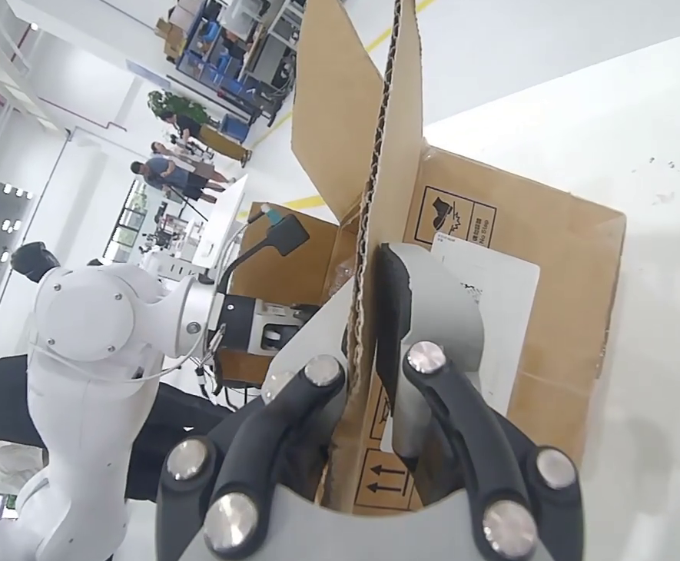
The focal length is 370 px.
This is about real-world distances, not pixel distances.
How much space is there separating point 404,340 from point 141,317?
0.324m

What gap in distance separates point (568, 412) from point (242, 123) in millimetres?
6523

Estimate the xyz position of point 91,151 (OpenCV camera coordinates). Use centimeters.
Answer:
(-410.4, -210.4, 627.0)

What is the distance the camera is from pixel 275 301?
15.66 inches

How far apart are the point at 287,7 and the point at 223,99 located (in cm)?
166.3

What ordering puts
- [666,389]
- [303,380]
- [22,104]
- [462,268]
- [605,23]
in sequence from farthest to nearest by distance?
[22,104] → [605,23] → [666,389] → [462,268] → [303,380]

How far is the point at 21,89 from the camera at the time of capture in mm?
5309

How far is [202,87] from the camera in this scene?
5602 millimetres

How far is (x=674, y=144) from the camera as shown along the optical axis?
0.311 m

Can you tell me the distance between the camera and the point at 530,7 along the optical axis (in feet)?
4.777

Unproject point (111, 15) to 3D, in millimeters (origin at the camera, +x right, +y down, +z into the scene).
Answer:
(-3176, -3641, 5090)

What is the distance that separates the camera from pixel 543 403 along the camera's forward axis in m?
0.219

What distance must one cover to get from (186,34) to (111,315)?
6.174 meters

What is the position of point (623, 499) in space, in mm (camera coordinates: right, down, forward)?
(229, 180, 269)

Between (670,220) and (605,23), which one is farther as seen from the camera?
(605,23)

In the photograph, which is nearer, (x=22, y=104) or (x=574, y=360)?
(x=574, y=360)

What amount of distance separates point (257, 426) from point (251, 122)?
667.9 cm

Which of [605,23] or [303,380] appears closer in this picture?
[303,380]

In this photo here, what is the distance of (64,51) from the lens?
19.025ft

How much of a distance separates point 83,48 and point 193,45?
5.454 feet

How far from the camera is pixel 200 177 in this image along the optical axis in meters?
5.250

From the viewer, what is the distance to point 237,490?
2.53 inches

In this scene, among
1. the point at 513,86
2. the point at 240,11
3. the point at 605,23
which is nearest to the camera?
the point at 605,23
